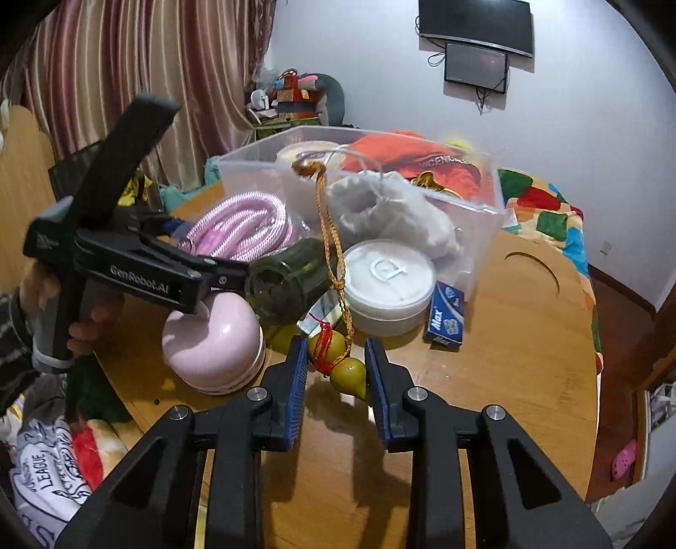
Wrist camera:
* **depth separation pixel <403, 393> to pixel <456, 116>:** 123.5 cm.
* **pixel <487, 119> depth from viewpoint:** 120.2 cm.
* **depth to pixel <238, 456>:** 5.0 cm.
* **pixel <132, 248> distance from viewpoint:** 9.9 cm.
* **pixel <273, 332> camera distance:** 16.7 cm.
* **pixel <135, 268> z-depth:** 9.7 cm.
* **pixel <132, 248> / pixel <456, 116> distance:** 184.1 cm.
